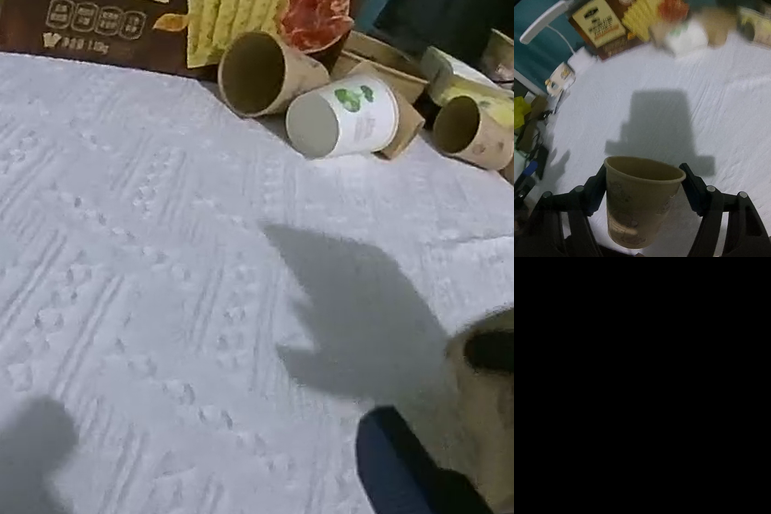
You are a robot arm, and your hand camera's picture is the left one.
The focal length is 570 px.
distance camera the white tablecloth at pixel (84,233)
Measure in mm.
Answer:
In camera coordinates, the white tablecloth at pixel (84,233) has a depth of 277 mm.
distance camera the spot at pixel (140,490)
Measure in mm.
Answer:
In camera coordinates, the spot at pixel (140,490) has a depth of 188 mm.
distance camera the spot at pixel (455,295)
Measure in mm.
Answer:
In camera coordinates, the spot at pixel (455,295) has a depth of 395 mm.
